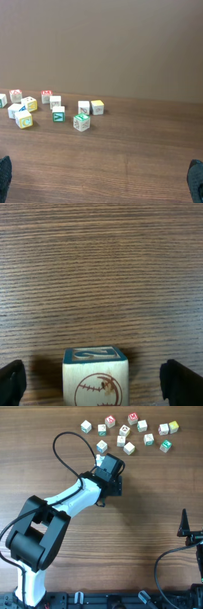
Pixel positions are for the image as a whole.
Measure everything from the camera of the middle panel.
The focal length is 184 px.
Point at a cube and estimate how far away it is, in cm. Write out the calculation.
Pixel: (96, 381)
Opposite edges: (62, 376), (128, 376)
Size in pixels = 128 - 62 = 66 px
Physical size ~ 2.9 cm
Depth = focal length * physical size / size in pixels = 184 * 2.9 / 66 = 8.1 cm
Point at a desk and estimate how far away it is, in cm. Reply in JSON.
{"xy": [96, 271], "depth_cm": 10.9}
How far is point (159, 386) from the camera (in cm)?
11.2
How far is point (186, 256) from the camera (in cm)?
11.5
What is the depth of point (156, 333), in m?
0.112
